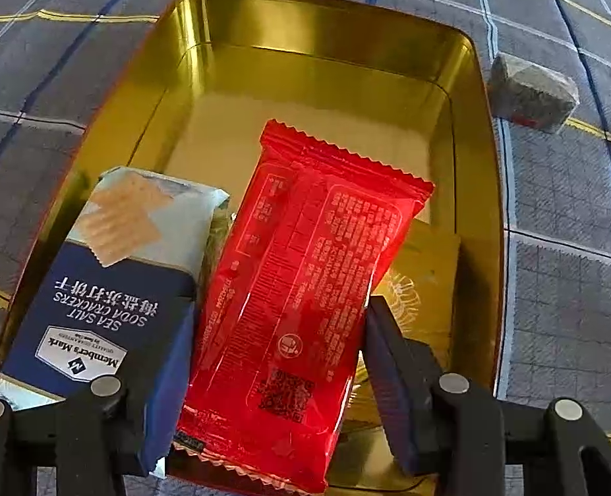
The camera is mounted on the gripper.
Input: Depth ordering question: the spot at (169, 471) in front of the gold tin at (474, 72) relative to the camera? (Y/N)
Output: Y
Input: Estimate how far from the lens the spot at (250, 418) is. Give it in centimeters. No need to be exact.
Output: Maybe 10cm.
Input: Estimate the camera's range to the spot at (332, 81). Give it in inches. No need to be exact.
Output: Looks like 9in.
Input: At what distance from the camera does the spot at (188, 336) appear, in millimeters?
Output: Somewhere near 101mm.
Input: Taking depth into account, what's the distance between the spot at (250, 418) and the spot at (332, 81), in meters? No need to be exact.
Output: I'd say 0.20m.
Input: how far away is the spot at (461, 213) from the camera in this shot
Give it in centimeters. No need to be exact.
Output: About 20cm from the camera.
